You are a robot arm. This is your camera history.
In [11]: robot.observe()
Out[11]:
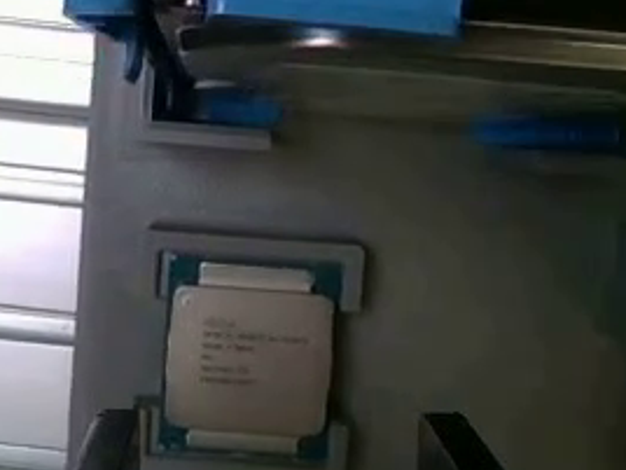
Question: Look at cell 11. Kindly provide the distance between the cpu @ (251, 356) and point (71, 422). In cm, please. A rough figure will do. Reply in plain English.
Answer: Around 6 centimetres, point to point.

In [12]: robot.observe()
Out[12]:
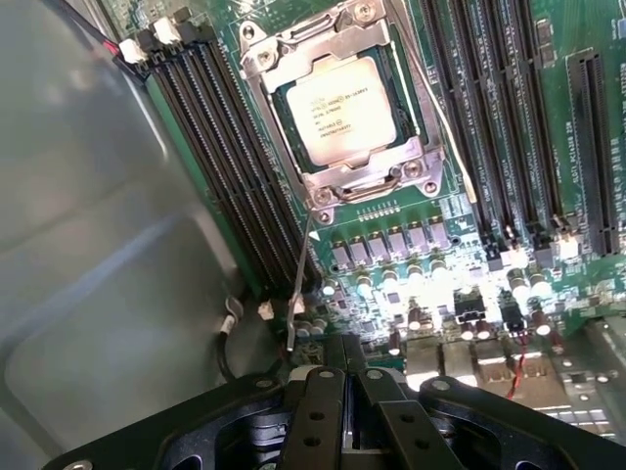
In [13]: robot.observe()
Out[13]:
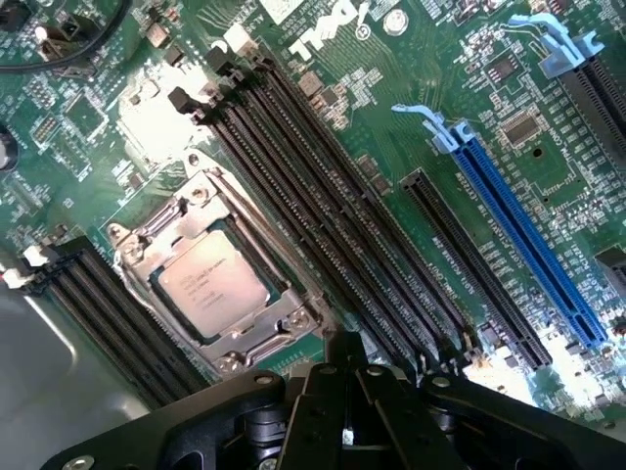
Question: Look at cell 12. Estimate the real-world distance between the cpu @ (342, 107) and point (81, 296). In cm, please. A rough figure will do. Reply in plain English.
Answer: 13 centimetres or so.

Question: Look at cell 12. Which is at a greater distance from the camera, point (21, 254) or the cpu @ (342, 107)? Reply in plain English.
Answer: The cpu @ (342, 107) is deeper.

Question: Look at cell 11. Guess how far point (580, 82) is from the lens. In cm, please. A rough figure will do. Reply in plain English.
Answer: The camera is 12 centimetres from point (580, 82).

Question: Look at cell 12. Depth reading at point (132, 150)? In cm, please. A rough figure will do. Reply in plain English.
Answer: I'd say 18 centimetres.

